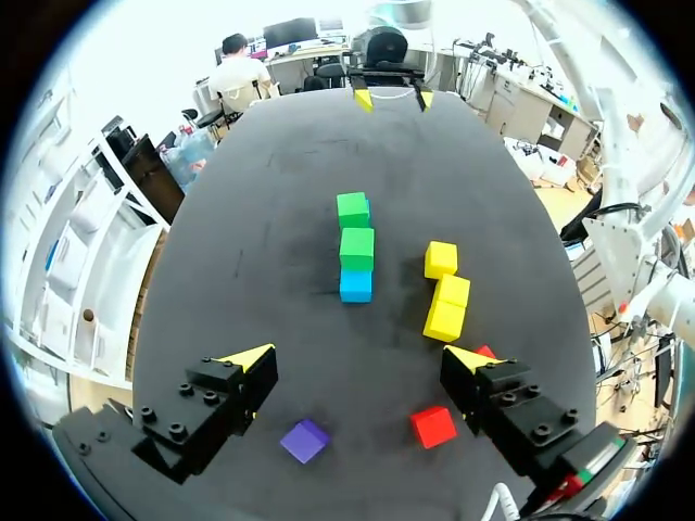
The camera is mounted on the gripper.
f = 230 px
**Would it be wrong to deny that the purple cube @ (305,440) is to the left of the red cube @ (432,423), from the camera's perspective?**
Yes.

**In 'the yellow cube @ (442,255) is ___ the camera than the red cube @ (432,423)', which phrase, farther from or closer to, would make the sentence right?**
Farther from.

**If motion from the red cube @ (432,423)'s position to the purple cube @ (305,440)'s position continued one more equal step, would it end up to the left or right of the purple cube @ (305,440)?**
Left.

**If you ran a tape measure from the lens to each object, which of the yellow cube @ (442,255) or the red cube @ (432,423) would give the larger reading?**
The yellow cube.

